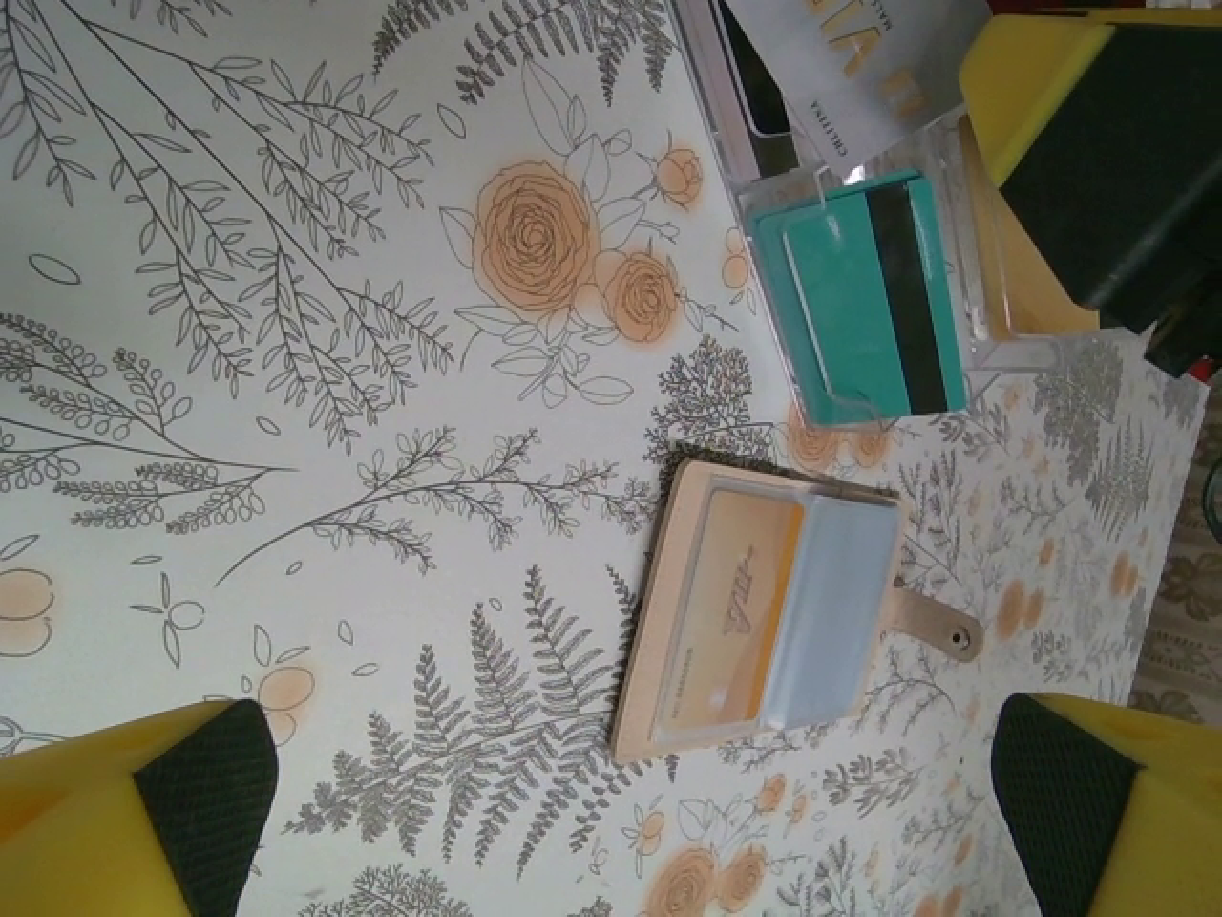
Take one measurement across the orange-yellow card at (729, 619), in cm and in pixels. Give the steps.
Real size ~ 8.7 cm
Edge pixels: (704, 727), (759, 495)
Size in pixels = sqrt((759 - 704)**2 + (727 - 495)**2) = 238 px
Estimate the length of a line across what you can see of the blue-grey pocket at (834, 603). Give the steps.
Real size ~ 9.4 cm
Edge pixels: (811, 722), (855, 503)
Size in pixels = sqrt((855 - 811)**2 + (722 - 503)**2) = 223 px
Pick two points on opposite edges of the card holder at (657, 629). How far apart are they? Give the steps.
Real size ~ 10.0 cm
Edge pixels: (792, 724), (828, 482)
Size in pixels = sqrt((828 - 792)**2 + (724 - 482)**2) = 245 px
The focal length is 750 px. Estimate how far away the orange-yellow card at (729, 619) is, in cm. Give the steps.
Depth = focal length * real size / size in pixels = 750 * 8.7 / 238 = 27.4 cm
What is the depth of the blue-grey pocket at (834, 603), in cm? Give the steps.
Depth = focal length * real size / size in pixels = 750 * 9.4 / 223 = 31.6 cm
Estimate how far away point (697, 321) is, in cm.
24.4
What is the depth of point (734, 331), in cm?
25.6
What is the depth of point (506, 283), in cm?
19.6
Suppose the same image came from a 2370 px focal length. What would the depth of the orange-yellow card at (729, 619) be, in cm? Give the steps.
Depth = focal length * real size / size in pixels = 2370 * 8.7 / 238 = 86.6 cm
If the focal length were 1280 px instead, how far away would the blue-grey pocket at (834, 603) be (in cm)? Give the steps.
Depth = focal length * real size / size in pixels = 1280 * 9.4 / 223 = 54.0 cm
